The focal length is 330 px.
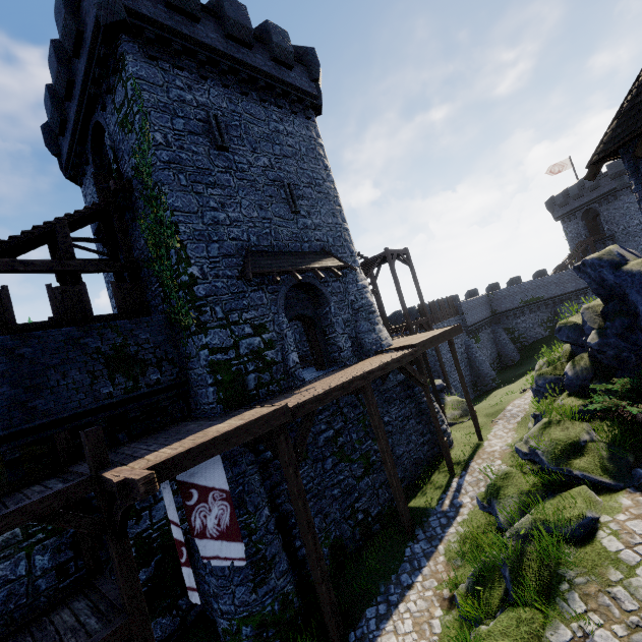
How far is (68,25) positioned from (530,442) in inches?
864

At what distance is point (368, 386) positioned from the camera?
38.0 feet

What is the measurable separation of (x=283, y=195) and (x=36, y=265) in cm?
960

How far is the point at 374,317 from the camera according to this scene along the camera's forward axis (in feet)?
56.3

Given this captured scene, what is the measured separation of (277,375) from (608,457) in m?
9.90

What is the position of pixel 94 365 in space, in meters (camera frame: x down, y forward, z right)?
(1.40, 10.20, -7.09)

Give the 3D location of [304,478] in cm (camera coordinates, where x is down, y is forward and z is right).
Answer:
(545, 1128, -56)

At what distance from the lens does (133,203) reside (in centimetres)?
1306

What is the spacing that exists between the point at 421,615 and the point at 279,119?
19.6 meters

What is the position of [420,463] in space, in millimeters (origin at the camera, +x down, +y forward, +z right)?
(6711, 15377, 4704)

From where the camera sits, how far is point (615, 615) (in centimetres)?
505

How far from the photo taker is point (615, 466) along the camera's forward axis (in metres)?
7.77

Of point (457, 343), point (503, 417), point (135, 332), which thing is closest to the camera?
point (135, 332)

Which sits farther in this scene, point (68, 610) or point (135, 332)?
point (135, 332)

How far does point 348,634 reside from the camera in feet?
27.7

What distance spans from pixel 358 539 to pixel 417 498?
3259mm

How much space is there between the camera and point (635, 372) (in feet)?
29.6

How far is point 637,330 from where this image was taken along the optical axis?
10086mm

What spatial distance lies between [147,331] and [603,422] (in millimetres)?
14855

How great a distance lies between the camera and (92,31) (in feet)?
38.2

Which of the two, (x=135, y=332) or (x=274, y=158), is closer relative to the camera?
(x=135, y=332)

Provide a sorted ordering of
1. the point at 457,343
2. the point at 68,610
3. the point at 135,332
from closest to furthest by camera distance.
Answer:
1. the point at 68,610
2. the point at 135,332
3. the point at 457,343

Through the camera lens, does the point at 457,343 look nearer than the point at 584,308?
No
